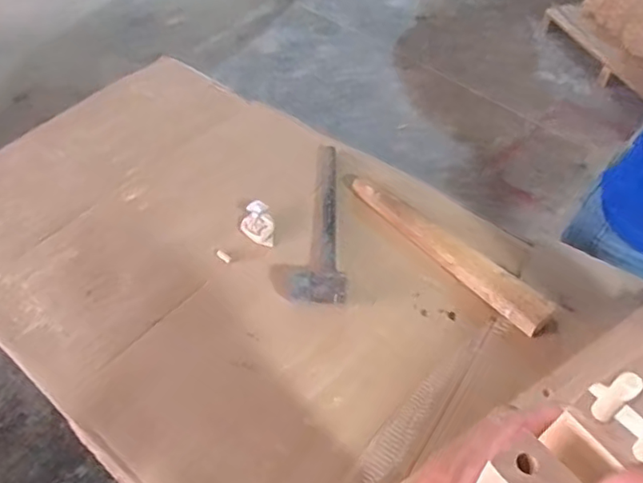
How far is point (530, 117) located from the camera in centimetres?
224.6

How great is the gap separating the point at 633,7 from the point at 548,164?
2.515 feet

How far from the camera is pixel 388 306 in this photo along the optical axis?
0.824 meters

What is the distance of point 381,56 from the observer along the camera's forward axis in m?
2.448

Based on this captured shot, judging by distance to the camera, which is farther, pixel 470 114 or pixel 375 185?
pixel 470 114

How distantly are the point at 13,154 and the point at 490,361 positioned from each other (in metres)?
0.910

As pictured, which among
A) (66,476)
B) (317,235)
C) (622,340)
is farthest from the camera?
(66,476)

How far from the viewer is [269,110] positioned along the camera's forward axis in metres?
1.117

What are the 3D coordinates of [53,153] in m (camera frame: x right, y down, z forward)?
(-0.489, -0.161, 1.061)

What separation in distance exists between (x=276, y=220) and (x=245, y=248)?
7.2 centimetres

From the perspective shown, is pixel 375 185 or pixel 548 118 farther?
pixel 548 118

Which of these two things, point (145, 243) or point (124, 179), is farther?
point (124, 179)

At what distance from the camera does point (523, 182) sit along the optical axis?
6.634ft

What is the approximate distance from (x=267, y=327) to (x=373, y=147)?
1464 millimetres

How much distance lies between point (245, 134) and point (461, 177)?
1.157 metres

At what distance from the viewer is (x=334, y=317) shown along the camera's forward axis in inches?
31.86

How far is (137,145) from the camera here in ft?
3.494

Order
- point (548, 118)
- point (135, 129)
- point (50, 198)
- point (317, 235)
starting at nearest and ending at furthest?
point (317, 235)
point (50, 198)
point (135, 129)
point (548, 118)

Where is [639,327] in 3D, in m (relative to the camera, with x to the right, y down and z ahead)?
(0.400, 0.108, 0.732)

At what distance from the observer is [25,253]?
3.003 ft

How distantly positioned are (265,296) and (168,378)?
17.5 centimetres

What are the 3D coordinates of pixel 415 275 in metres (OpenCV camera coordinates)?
(0.137, 0.049, 0.845)

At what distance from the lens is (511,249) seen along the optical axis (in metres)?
0.887
